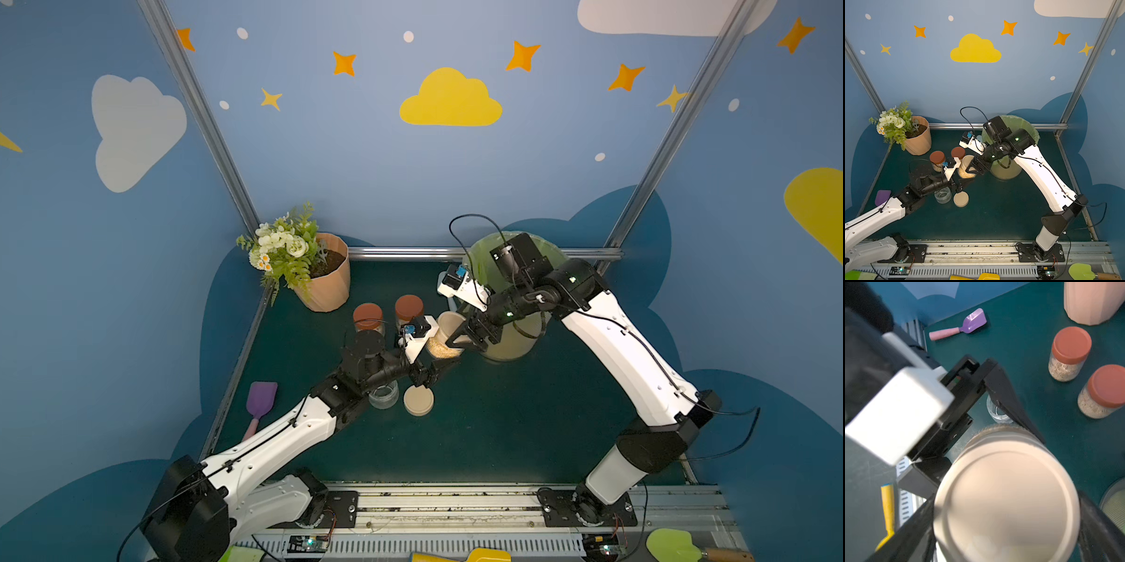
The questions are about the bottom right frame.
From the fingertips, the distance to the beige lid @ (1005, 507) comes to 0.012m.
